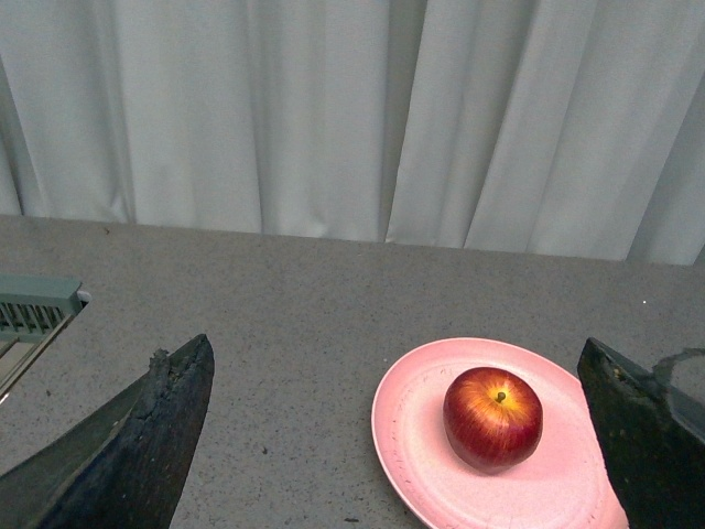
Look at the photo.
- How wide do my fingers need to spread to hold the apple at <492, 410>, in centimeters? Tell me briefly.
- A gripper closing on the apple at <492, 410> needs an opening of about 7.7 centimeters.
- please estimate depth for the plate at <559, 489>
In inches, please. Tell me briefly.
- In camera coordinates, the plate at <559, 489> has a depth of 14.5 inches.
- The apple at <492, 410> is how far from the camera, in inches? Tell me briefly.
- The z-distance from the camera to the apple at <492, 410> is 13.7 inches.
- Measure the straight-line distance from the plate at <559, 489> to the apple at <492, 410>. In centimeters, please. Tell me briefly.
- Measured in 3D, the distance from the plate at <559, 489> to the apple at <492, 410> is 9.8 centimeters.
